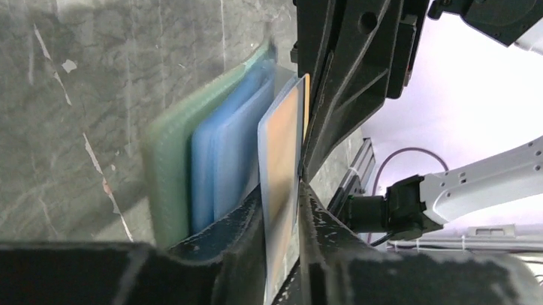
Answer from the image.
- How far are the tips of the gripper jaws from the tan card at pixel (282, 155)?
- Looks like 2.6 cm.
